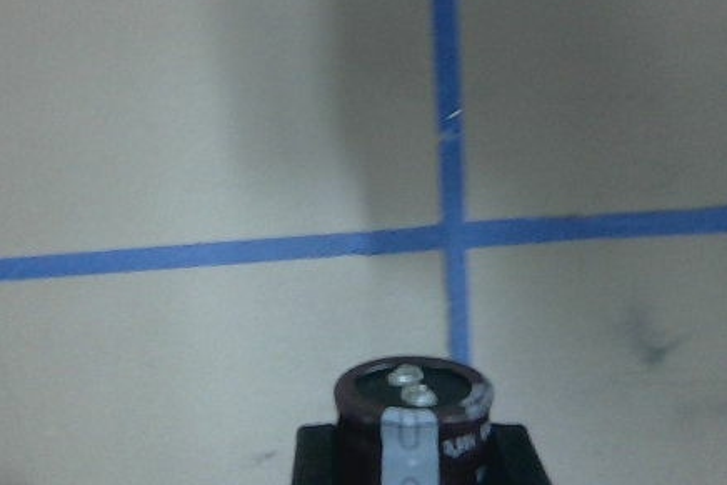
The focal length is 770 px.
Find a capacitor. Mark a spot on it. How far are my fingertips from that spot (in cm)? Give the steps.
Where the fingertips would meet: at (409, 471), depth ≈ 16.0 cm
Capacitor: at (414, 415), depth ≈ 13.7 cm
Ahead = object depth - fingertip depth = 13.7 - 16.0 = -2.3 cm
Right of the fingertips ≈ -0.1 cm
Down from the fingertips ≈ -1.8 cm
Total distance = √(ahead² + right² + down²) = √((-2.3)² + (-0.1)² + (-1.8)²) = 2.9 cm
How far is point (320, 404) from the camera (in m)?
0.319
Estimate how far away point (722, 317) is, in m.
0.304
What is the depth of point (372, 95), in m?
0.294
